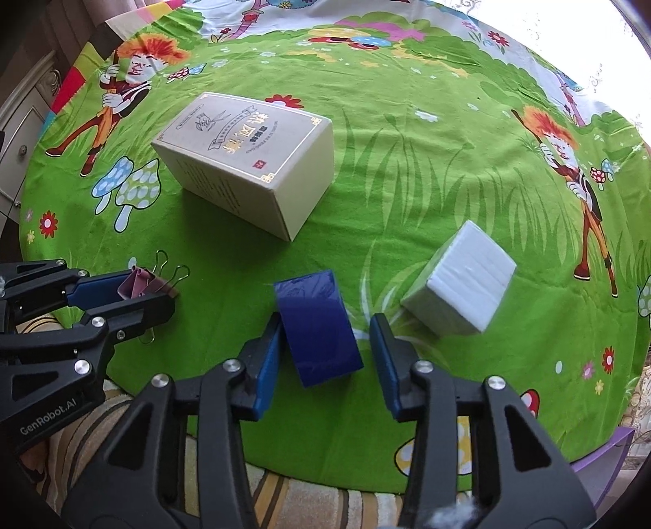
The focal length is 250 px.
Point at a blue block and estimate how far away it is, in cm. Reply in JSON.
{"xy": [322, 340], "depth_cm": 10.1}
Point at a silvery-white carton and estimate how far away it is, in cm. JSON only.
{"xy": [261, 160], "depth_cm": 10.0}
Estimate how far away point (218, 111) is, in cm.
11.4
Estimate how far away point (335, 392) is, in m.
0.114
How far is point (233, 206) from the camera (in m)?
0.133
